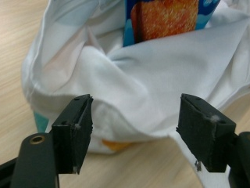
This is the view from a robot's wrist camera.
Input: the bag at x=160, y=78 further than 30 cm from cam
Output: No
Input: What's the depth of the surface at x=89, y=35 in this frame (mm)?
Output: Around 192 mm
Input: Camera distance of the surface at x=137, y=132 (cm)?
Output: Around 12.3 cm
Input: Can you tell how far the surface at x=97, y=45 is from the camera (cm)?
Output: Around 19.5 cm
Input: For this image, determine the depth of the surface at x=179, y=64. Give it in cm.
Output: Around 17.7 cm
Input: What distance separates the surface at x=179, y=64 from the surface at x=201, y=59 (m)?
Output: Around 0.024 m
